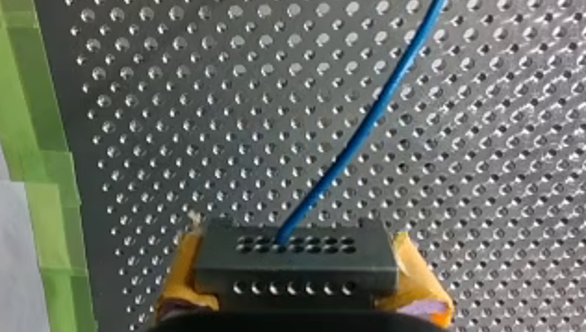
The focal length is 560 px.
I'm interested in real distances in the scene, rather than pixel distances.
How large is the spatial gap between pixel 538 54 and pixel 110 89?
0.302 meters

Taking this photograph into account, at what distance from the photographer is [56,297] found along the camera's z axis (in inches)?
18.92

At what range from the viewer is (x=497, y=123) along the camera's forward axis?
0.413 m

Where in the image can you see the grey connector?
[295,260]

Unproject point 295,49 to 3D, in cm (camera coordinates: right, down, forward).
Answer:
(0.2, -8.1, 38.9)

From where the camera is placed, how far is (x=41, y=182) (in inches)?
17.07

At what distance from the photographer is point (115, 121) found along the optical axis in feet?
1.351

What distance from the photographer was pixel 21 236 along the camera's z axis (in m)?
0.457

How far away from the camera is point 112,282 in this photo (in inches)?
18.67

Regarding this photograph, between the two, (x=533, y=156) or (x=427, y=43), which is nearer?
(x=427, y=43)

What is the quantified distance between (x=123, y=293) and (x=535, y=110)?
362 mm

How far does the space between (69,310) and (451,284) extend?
0.332 meters

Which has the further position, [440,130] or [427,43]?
[440,130]

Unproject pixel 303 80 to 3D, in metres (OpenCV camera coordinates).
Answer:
(0.007, -0.061, 0.398)

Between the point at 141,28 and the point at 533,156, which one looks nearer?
the point at 141,28

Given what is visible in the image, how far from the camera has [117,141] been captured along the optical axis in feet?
1.373

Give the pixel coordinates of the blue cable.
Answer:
(394, 75)

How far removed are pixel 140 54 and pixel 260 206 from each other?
0.147m

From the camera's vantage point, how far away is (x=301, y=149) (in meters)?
0.425
